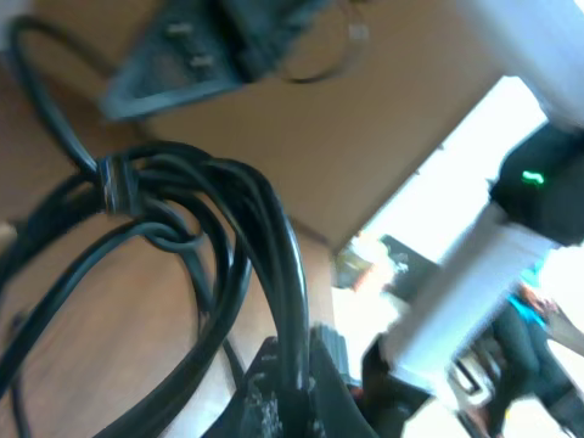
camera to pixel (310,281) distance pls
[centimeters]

About 78.2 cm.

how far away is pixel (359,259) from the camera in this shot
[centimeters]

About 255.7 cm.

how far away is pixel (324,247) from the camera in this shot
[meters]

About 0.940 m.

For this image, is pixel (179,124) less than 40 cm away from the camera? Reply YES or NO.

NO.

